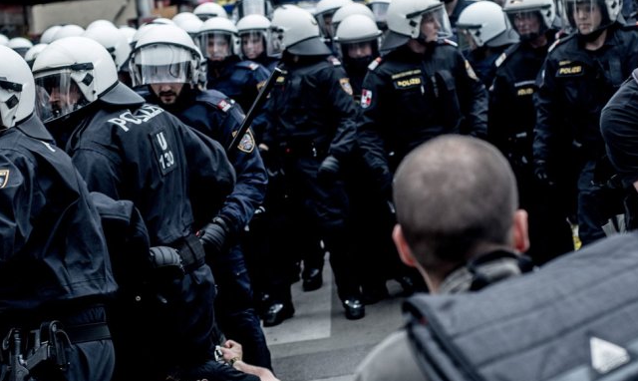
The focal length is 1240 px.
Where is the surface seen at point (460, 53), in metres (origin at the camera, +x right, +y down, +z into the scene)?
(1.05, -1.02, 9.21)

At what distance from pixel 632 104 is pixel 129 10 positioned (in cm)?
3102

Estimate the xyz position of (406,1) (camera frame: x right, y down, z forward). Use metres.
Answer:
(0.63, -1.36, 8.93)

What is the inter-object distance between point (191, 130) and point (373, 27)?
496cm

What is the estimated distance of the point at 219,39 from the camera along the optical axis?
994 centimetres

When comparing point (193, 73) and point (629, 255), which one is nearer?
point (629, 255)

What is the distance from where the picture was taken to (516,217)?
2.09m

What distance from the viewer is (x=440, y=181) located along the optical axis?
2.00m

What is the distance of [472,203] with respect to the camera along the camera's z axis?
1989mm

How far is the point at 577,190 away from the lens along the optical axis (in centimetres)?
796

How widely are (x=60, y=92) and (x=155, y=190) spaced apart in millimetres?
661

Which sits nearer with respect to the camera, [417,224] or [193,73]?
[417,224]

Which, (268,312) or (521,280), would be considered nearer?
(521,280)

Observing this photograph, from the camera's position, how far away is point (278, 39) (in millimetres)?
11146

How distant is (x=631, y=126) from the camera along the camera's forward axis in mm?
3264

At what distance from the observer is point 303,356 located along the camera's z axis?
8.02 meters

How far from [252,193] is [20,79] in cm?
223

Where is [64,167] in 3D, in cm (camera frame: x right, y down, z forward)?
(-85, -8, 416)

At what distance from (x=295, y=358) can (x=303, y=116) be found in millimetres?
2147

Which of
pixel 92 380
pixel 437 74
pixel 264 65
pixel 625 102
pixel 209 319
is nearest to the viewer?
pixel 625 102

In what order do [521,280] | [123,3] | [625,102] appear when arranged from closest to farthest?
[521,280] < [625,102] < [123,3]

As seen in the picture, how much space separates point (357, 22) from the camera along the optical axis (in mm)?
10185

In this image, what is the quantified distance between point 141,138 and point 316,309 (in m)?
4.67
